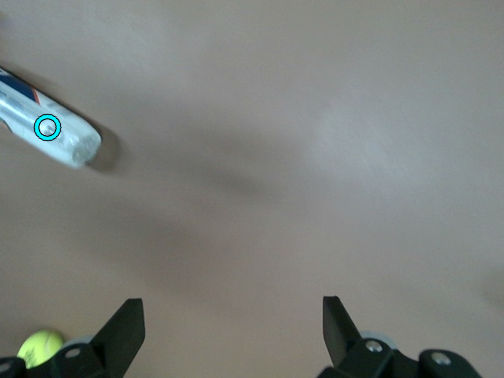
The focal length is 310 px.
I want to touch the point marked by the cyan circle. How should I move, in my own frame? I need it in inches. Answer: left: 11.5 inches, up: 4.7 inches, forward: 11.9 inches
